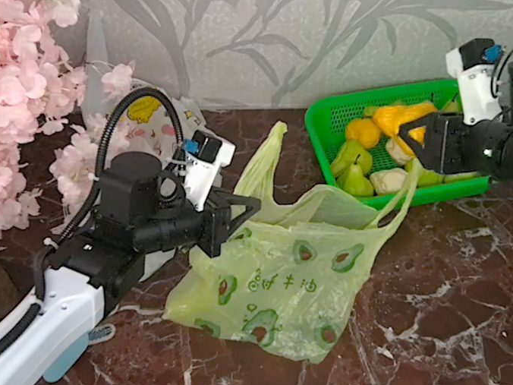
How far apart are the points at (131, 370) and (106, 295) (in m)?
0.359
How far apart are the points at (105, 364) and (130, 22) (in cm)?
63.4
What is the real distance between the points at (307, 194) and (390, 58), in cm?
45.6
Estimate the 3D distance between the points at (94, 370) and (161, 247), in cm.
33.6
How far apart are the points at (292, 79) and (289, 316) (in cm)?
57.1
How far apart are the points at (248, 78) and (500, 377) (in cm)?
73.4
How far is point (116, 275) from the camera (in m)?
0.580
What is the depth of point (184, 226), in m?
0.674
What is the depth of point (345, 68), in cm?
120.4
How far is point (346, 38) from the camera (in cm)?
114.2
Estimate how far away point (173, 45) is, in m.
1.146
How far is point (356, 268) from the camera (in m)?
0.832
